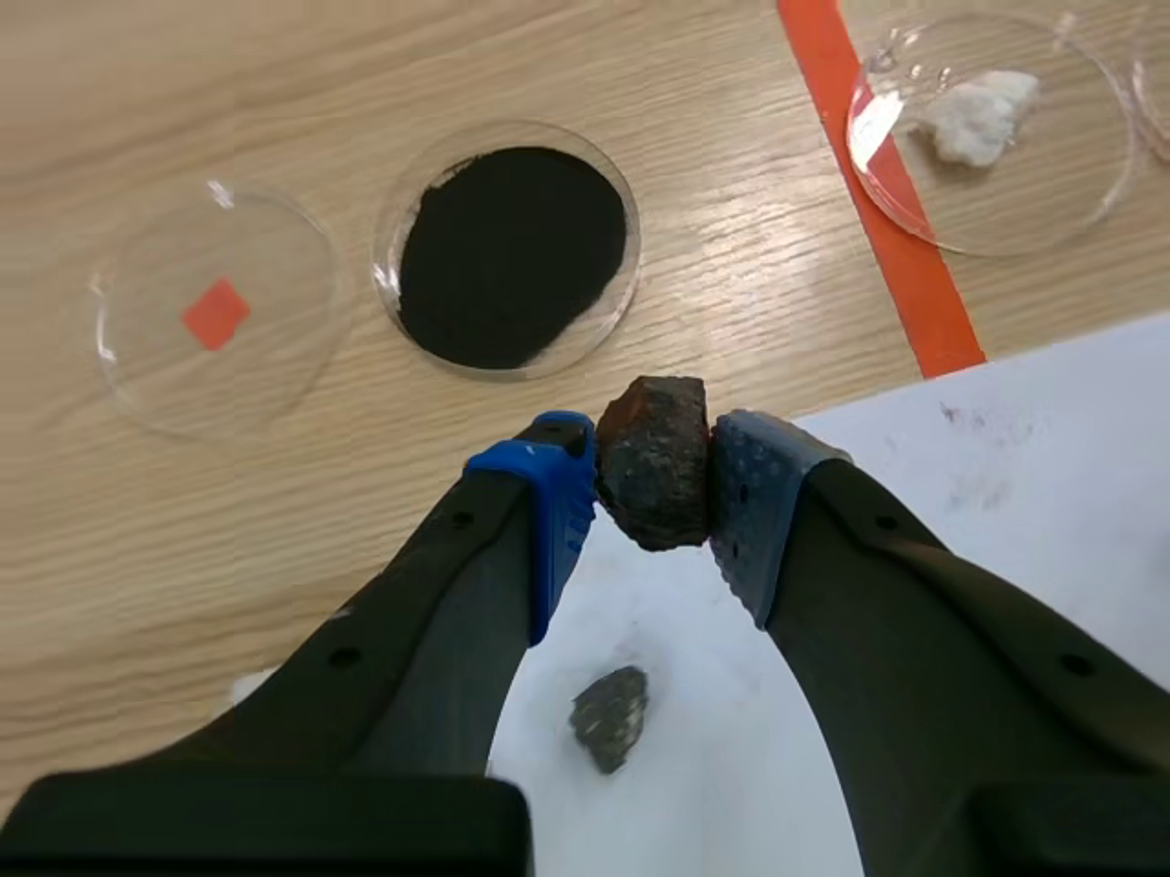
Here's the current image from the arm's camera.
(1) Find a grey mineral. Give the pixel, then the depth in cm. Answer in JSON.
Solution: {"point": [611, 713], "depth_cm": 19.2}
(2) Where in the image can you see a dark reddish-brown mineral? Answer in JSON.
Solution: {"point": [655, 463]}
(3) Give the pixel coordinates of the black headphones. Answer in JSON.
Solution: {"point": null}
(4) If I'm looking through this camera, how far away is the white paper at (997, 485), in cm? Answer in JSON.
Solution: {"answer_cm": 21.3}
